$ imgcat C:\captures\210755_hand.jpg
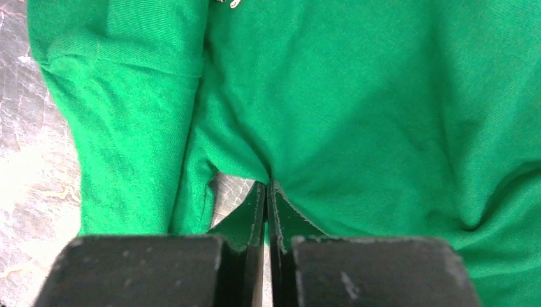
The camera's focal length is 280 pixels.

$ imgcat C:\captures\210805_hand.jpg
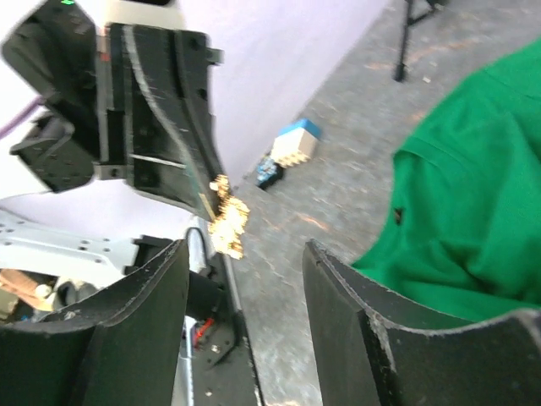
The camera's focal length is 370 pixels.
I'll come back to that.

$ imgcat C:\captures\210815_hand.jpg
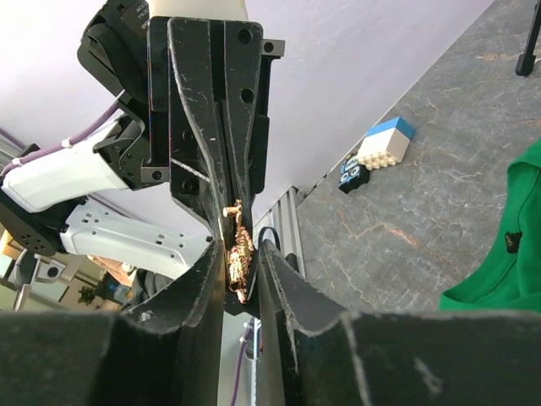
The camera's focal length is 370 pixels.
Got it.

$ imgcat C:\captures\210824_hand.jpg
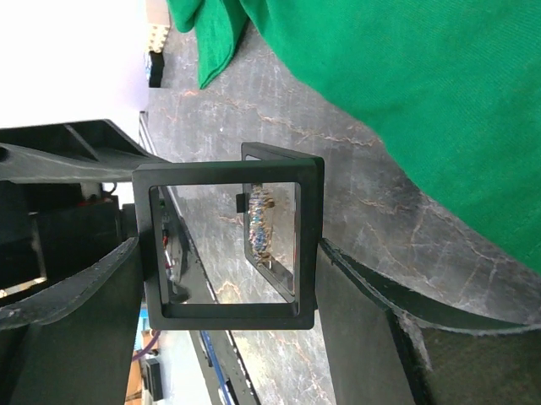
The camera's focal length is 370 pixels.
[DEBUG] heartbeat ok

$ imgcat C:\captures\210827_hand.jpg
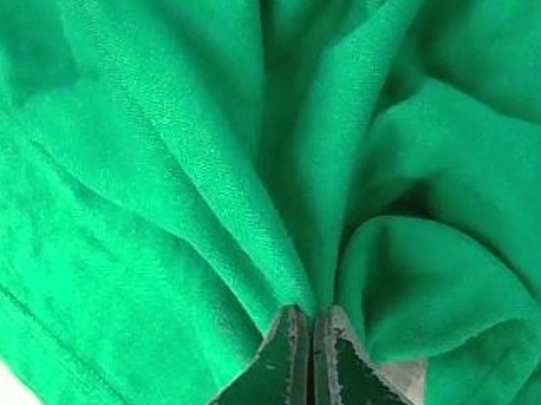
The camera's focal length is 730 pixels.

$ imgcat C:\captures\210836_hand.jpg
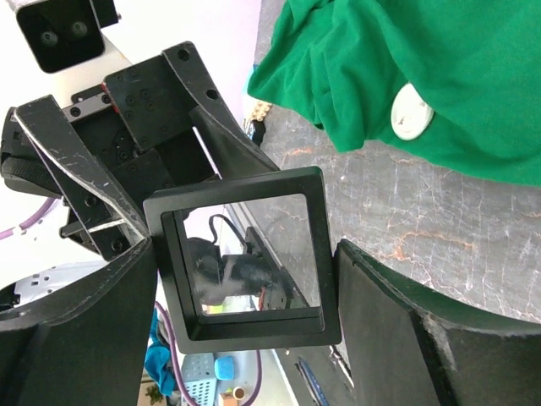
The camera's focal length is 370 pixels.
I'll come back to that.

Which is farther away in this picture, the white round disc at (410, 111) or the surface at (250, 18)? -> The surface at (250, 18).
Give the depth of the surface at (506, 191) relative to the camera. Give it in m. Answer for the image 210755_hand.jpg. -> 0.135 m.
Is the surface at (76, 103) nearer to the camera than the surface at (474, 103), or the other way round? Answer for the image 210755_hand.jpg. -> The surface at (474, 103).
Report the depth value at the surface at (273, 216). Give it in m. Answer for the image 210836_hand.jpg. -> 0.151 m.
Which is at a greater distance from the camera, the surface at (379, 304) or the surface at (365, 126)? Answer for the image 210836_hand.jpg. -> The surface at (365, 126).
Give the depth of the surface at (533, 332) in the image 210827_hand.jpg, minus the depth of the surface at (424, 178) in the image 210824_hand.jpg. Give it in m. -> 0.028 m.
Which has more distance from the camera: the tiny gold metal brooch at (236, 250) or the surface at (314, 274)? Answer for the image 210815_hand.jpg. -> The surface at (314, 274).
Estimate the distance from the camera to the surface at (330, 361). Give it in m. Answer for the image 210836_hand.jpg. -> 0.379 m.
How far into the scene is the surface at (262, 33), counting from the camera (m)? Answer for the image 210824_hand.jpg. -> 0.225 m.
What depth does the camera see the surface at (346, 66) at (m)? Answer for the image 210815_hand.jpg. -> 0.648 m.
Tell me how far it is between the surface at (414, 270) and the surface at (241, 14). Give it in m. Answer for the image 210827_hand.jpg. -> 0.068 m.
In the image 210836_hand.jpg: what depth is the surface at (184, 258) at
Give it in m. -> 0.143 m.
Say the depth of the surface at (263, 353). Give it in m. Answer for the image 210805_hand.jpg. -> 0.430 m.
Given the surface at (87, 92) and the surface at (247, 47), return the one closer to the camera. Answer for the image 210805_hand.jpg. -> The surface at (87, 92).
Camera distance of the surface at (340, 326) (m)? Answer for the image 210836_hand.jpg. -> 0.138 m.
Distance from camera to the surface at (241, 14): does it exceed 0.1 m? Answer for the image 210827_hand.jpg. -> Yes.
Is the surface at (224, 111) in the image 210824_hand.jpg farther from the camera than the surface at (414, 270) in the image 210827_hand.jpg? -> Yes.
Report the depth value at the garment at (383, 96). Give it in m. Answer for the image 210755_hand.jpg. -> 0.140 m.
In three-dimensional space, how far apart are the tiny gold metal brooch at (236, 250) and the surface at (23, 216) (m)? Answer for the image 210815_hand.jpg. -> 0.399 m.
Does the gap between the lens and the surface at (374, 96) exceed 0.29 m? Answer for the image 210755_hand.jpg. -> No.
